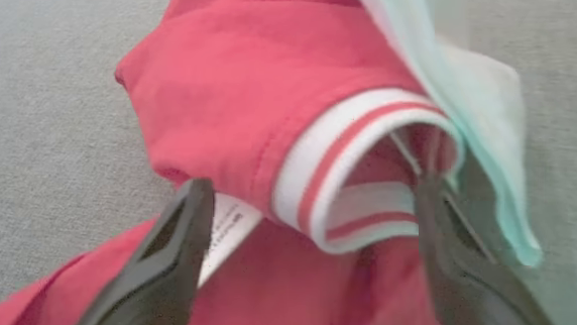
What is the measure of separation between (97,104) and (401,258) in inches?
7.82

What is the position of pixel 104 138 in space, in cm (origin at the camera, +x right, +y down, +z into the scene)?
(-9.1, -1.2, 24.8)

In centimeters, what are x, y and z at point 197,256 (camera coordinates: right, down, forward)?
(-1.7, 1.8, 9.4)

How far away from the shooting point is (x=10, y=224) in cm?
22.2

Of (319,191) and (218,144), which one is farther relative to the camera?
(218,144)

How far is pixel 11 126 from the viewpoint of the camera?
0.905 feet

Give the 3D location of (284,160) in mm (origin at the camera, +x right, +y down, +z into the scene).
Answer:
(-1, 0, 113)

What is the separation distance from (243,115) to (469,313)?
0.075 metres

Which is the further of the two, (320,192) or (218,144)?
(218,144)

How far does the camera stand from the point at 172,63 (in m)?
0.170

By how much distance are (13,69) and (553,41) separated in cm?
31.8

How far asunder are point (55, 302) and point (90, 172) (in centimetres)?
9.6

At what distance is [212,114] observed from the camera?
0.141 meters

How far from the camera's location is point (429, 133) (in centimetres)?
12.4

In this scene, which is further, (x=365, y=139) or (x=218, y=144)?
(x=218, y=144)

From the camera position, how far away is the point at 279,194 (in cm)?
11.4

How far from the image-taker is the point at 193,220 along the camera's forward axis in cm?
9.6

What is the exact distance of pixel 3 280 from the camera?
0.203 meters

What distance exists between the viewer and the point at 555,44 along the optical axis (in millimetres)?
227

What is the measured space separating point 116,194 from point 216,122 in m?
0.101

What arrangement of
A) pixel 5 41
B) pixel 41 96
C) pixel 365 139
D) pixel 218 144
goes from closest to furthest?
pixel 365 139 < pixel 218 144 < pixel 41 96 < pixel 5 41

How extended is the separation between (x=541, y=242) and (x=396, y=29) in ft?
0.312

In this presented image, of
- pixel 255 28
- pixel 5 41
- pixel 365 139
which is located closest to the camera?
pixel 365 139
